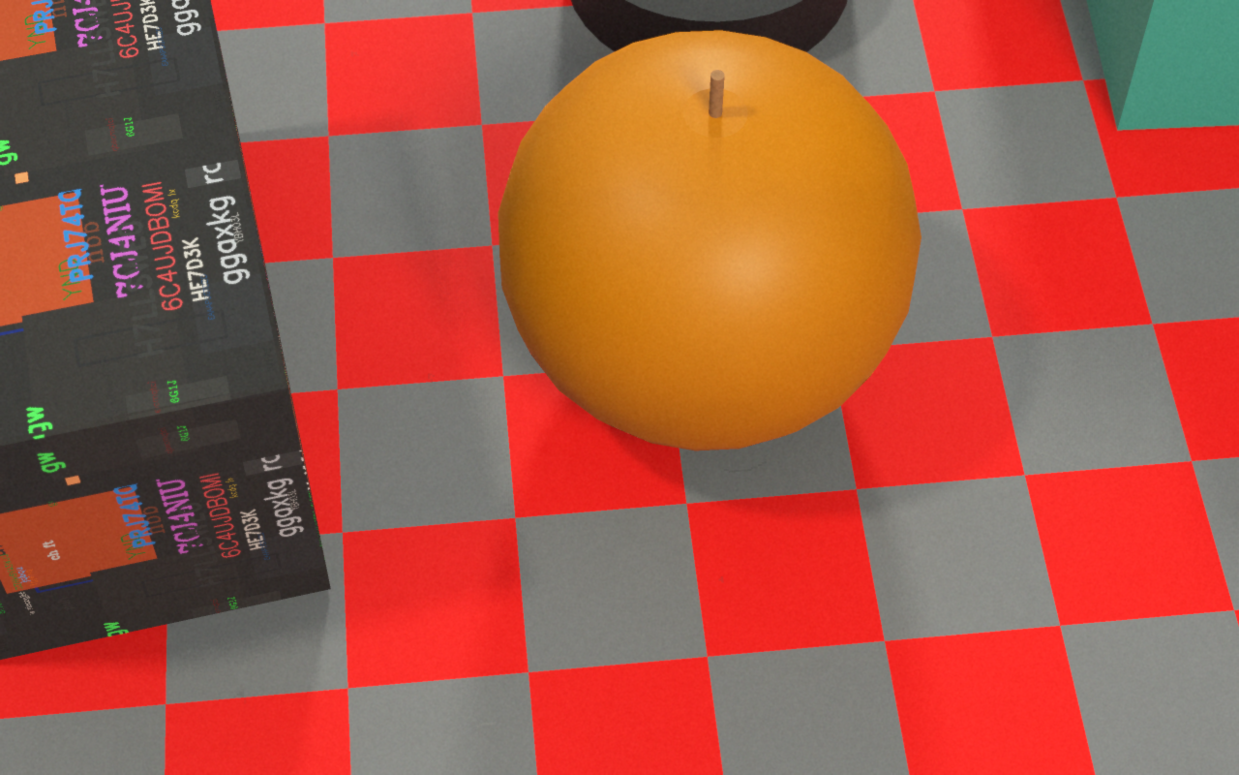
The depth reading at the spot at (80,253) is 0.398 m.
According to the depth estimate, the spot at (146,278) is 0.394 m from the camera.
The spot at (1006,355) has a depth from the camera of 0.473 m.
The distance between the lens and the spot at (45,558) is 0.407 m.
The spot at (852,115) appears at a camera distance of 0.420 m.
